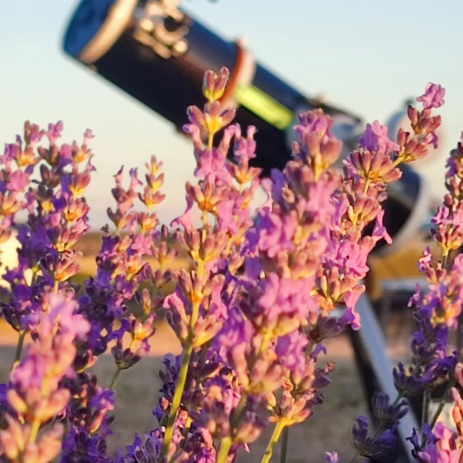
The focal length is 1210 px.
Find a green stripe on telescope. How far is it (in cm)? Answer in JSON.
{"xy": [264, 106], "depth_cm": 229.9}
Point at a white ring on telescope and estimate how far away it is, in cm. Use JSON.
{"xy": [114, 21], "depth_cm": 217.4}
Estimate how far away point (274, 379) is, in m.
1.026
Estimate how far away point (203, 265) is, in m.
1.070
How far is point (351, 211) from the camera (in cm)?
112.0
